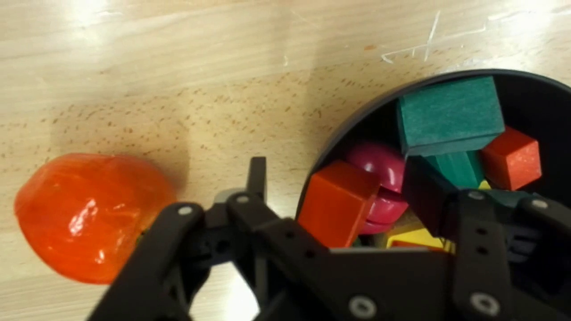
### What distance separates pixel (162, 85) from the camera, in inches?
It's about 8.3 inches away.

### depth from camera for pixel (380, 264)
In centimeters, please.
Pixel (380, 264) sits about 9.0 centimeters away.

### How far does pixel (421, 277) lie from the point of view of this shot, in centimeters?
Depth: 8.5 centimeters.

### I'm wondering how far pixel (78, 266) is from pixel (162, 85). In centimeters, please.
I get 11.5 centimeters.

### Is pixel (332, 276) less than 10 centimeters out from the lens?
yes

